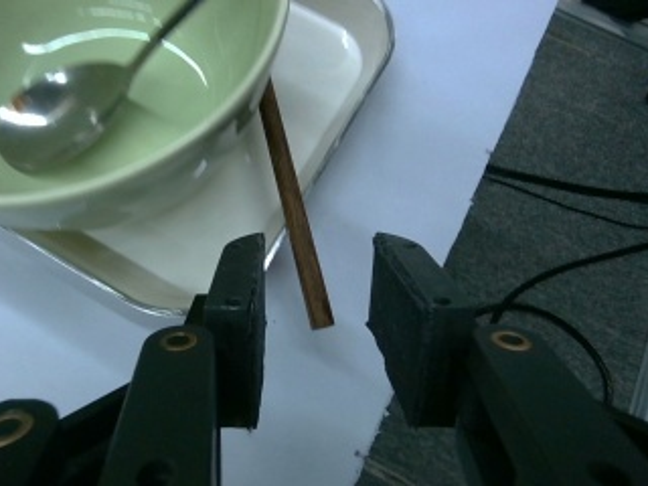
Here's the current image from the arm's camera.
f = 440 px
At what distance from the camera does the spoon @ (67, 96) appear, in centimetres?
approximately 13.7 centimetres
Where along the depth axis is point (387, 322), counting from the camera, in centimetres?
approximately 9.3 centimetres
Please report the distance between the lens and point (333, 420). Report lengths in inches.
approximately 5.6 inches
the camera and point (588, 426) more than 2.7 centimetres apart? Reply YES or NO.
YES
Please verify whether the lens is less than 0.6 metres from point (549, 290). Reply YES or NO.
NO
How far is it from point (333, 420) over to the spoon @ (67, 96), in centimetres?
approximately 13.7 centimetres
